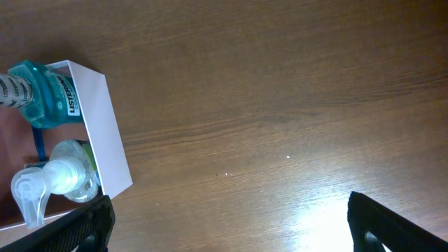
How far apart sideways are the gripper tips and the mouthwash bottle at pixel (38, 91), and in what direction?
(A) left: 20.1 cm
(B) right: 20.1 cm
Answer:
A
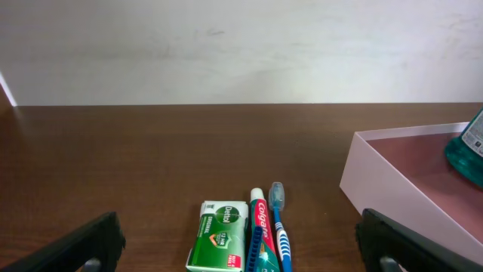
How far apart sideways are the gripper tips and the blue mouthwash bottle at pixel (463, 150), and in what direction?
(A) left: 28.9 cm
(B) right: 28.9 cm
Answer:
B
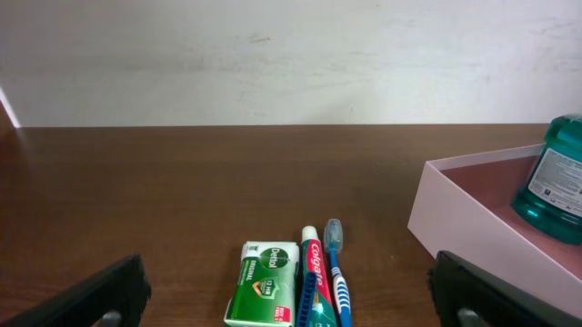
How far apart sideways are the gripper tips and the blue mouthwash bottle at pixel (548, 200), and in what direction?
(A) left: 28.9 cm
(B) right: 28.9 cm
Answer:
B
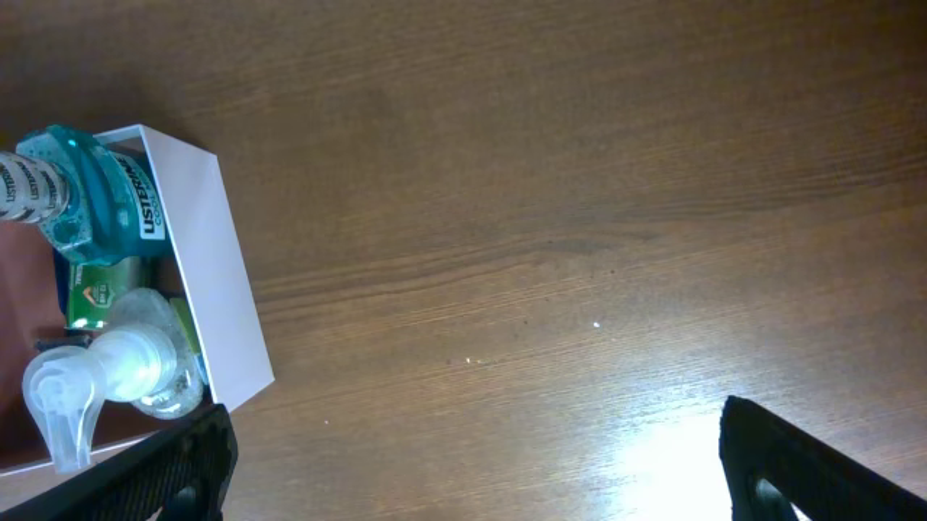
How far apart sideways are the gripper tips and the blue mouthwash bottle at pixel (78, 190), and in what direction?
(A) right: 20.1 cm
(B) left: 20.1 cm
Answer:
B
